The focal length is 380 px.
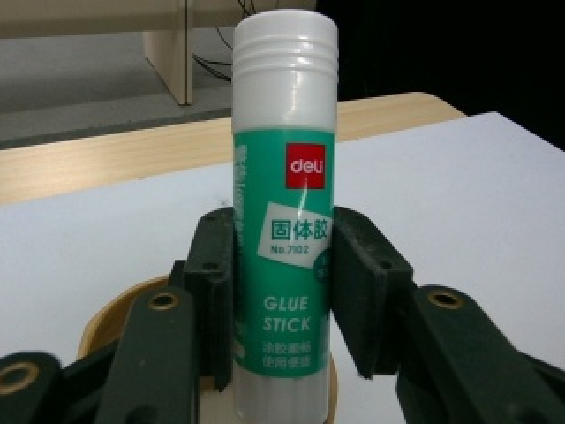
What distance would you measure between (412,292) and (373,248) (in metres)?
0.011

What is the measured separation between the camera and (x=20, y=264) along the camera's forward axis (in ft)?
0.681

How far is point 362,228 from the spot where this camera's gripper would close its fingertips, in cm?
3.5

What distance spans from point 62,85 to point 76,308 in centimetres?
178.0

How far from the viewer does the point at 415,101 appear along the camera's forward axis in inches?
19.66

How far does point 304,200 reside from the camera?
75mm

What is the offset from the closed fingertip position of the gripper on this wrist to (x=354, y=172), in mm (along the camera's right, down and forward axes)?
(59, -40, 215)

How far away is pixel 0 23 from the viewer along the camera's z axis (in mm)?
1178

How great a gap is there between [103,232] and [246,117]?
0.196 meters

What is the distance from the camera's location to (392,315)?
6.9 centimetres

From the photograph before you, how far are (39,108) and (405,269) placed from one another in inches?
69.82

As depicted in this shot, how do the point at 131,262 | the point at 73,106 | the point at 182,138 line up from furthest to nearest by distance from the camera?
the point at 73,106 > the point at 182,138 > the point at 131,262

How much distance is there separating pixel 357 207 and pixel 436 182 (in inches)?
3.48

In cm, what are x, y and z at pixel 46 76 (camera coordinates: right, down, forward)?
(-108.4, -62.3, 165.5)

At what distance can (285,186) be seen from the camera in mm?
74

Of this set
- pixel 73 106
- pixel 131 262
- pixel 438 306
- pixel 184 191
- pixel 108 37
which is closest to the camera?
pixel 438 306

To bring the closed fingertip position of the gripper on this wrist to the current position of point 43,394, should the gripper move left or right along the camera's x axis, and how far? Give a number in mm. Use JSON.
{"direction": "left", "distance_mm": 33}

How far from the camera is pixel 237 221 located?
80mm

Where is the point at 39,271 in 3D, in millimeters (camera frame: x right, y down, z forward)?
(-139, 34, 207)

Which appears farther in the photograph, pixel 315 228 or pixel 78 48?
pixel 78 48

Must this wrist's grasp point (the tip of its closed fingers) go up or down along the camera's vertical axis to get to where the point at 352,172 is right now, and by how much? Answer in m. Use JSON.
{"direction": "up", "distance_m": 0.040}

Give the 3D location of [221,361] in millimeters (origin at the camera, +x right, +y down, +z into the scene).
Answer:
(-11, 26, 66)

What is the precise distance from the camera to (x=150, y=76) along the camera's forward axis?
1.793 metres

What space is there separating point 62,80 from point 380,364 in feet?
6.510

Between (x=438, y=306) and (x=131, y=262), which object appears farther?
(x=131, y=262)

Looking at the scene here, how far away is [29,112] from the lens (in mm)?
1430
